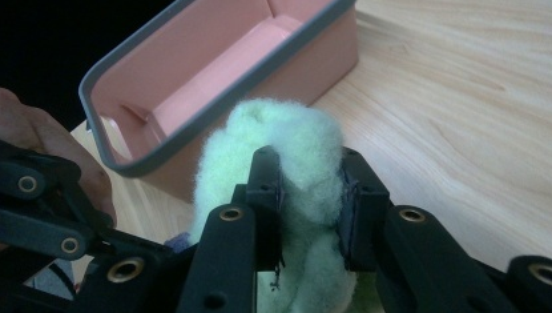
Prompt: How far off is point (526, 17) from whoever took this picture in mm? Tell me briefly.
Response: The photo places point (526, 17) at a depth of 264 mm.

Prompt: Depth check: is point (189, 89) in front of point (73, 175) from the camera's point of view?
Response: No.

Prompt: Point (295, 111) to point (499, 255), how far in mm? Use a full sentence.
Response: The segment joining point (295, 111) and point (499, 255) has a length of 177 mm.

